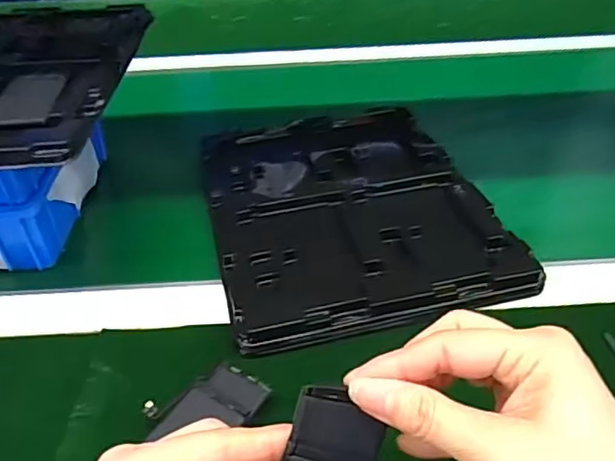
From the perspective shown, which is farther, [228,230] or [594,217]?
[594,217]

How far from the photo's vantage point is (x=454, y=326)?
0.246 meters

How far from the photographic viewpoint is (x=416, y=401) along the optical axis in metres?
0.214

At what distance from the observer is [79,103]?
1.241ft

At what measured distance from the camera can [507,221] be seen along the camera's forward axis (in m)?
0.639

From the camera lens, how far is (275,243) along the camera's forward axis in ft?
1.472

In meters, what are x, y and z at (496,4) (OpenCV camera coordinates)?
(0.338, -0.406, 1.029)

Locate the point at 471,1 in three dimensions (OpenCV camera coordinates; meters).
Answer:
(0.294, -0.411, 1.030)

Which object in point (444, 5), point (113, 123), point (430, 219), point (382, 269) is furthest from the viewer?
point (444, 5)

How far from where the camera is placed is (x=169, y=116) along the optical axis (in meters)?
0.601

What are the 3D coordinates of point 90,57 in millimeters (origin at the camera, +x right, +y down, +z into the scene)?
(-167, -133, 442)

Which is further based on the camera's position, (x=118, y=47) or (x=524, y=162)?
(x=524, y=162)

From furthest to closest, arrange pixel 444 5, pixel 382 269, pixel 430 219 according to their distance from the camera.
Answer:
pixel 444 5 > pixel 430 219 > pixel 382 269

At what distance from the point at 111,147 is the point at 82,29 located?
0.395ft

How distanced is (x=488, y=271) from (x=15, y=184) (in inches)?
13.60

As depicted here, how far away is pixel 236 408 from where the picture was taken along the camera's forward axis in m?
0.330

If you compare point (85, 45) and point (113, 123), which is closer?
point (85, 45)

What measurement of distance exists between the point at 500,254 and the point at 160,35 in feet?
2.140

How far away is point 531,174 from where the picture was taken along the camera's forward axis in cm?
63.0

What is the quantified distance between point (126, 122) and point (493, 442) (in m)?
0.497

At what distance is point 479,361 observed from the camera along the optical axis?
0.215 metres

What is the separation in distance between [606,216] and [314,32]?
54.0 cm

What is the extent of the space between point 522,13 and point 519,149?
20.71 inches
